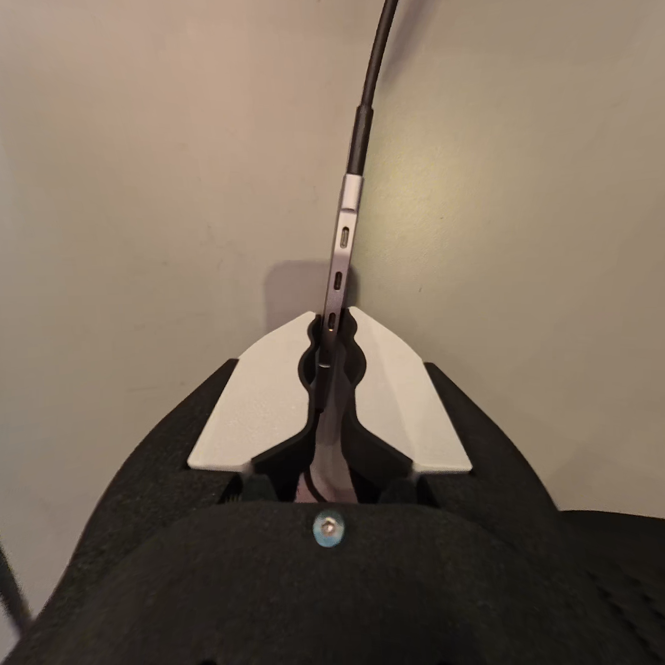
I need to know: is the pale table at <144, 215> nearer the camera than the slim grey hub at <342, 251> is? no
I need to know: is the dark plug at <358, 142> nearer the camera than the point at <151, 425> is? yes
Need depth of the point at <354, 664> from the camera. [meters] ~0.036 m
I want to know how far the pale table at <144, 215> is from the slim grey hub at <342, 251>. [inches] ~4.1 in
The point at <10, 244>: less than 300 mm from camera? yes
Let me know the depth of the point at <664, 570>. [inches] ~5.7 in
